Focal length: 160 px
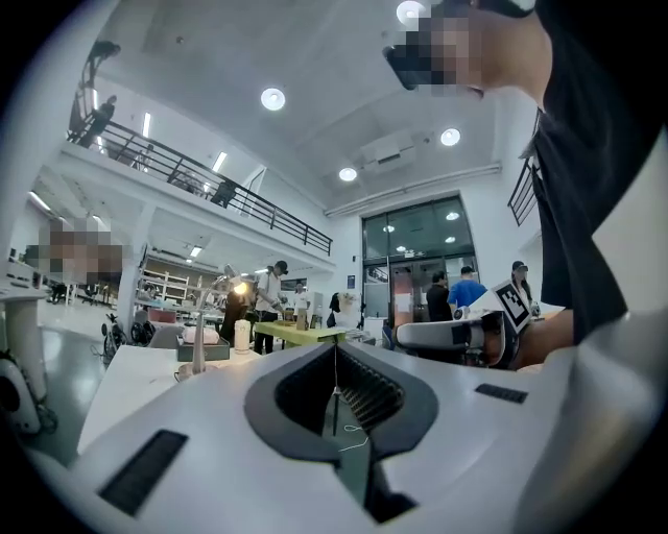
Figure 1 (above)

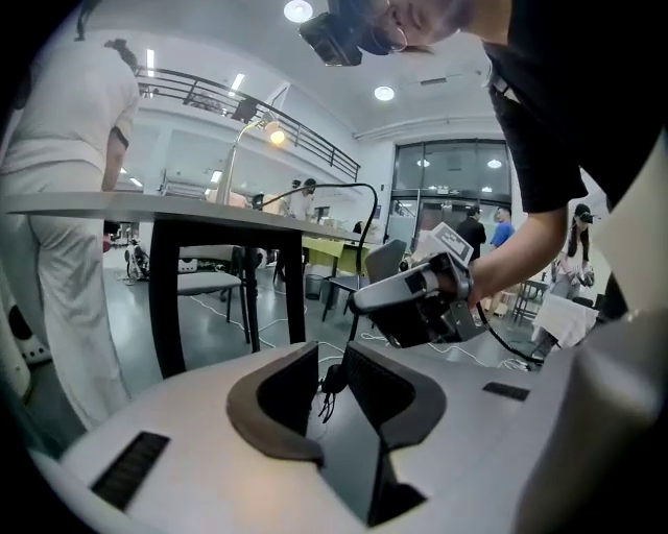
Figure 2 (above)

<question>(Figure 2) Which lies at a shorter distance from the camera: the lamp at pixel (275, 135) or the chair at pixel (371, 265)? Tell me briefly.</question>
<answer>Closer: the lamp</answer>
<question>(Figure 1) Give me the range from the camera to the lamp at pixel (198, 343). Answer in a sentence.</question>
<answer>The depth is 0.41m.</answer>
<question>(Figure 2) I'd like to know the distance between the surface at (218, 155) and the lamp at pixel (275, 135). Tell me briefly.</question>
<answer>About 3.72m, straight-line.</answer>
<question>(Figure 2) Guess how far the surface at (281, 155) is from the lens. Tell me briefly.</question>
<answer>Close to 2.92m.</answer>
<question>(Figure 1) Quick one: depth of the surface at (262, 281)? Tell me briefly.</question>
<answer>Estimated at 2.38m.</answer>
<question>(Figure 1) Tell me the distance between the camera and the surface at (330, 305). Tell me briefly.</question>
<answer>About 5.13m from the camera.</answer>
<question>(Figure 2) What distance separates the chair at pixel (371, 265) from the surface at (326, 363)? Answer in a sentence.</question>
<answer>It comes to 0.68m.</answer>
